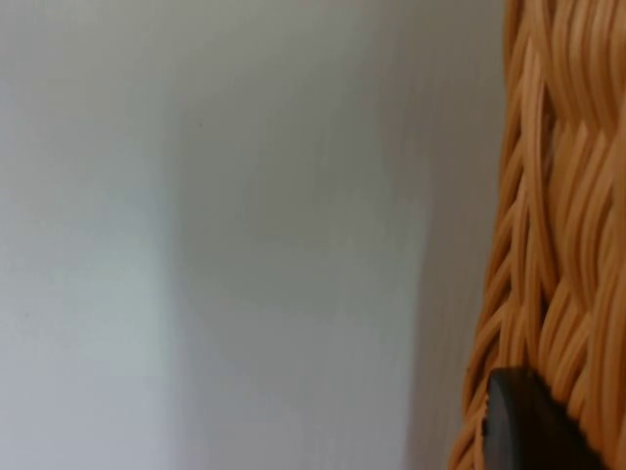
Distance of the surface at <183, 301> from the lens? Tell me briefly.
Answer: Along the camera's viewing axis, the surface at <183, 301> is 16.5 cm out.
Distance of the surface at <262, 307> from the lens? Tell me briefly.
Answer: Along the camera's viewing axis, the surface at <262, 307> is 17.7 cm out.
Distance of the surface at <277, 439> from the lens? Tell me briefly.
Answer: Along the camera's viewing axis, the surface at <277, 439> is 19.3 cm out.
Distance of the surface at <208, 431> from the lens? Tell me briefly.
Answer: Along the camera's viewing axis, the surface at <208, 431> is 18.1 cm out.
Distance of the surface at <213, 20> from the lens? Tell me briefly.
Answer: Along the camera's viewing axis, the surface at <213, 20> is 14.9 cm out.
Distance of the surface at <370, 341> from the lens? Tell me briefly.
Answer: Along the camera's viewing axis, the surface at <370, 341> is 19.8 cm out.
